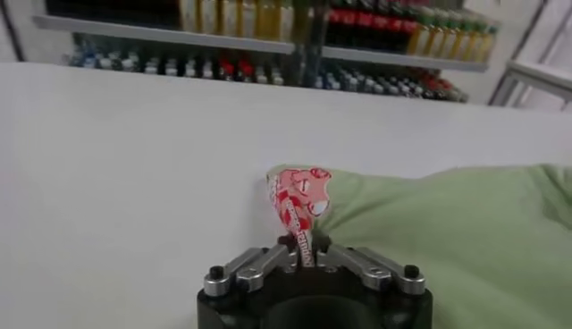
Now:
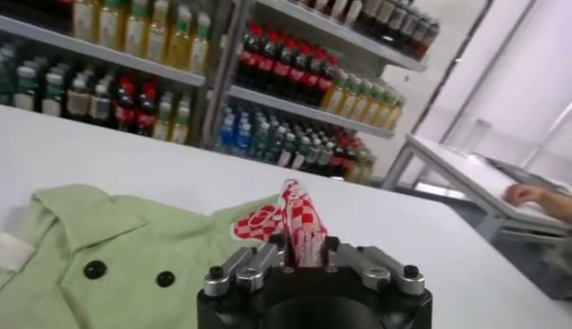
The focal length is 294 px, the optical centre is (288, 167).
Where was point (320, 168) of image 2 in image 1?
hidden
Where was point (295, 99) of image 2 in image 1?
[380, 49]
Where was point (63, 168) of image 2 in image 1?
[278, 116]
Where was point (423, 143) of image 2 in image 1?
[528, 66]
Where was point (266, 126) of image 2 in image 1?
[355, 81]
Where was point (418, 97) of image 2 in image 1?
[516, 18]
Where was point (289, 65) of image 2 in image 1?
[371, 14]
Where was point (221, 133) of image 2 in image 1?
hidden
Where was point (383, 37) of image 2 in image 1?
out of view
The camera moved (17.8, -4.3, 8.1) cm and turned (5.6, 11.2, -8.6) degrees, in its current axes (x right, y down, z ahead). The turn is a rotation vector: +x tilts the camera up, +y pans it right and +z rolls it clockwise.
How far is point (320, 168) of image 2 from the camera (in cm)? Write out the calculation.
Match in image 1: hidden, so can't triangulate
Depth ≈ 152.6 cm
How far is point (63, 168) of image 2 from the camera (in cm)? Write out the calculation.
Match in image 1: (278, 116)
Lens distortion: small
With the camera's turn undone = (278, 116) rotated by (-5.6, -11.2, 8.6) degrees = (226, 139)
Parallax in x = 226 − 63 = 163 px
Pixels from centre = 226 − 288 = -62 px
Depth = (focal length × move right − pixels from centre × move ahead) ÷ parallax = (294 × 17.8 − (-62) × 8.1) ÷ 163 = (5233.2 − (-502.2)) ÷ 163 = 5735.4 ÷ 163 = 35.2 cm
